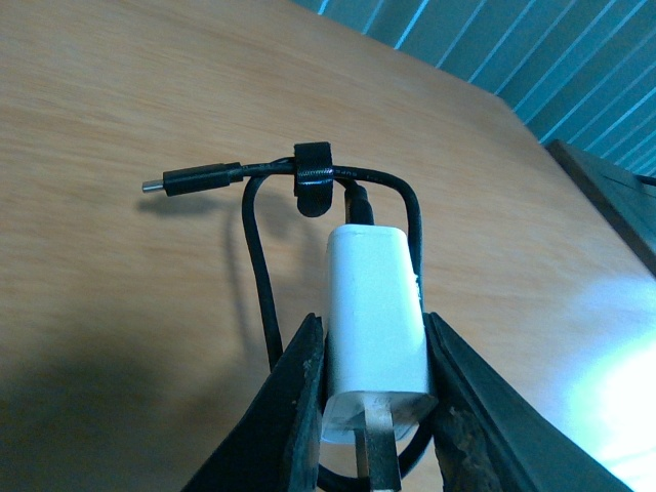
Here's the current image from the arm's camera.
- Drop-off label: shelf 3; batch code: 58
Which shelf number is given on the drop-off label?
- The drop-off label gives shelf 3.
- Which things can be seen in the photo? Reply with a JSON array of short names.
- ["white charger", "black cable", "black strap", "gripper fingers", "wooden surface", "blue-green ridged surface"]
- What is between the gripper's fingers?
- A white block-shaped charger with a black cable
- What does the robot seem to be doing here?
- Picking up or moving a charger with a cable
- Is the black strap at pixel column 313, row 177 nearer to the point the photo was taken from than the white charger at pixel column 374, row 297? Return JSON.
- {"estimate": false}
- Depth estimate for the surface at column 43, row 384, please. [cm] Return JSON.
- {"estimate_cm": 10.0}
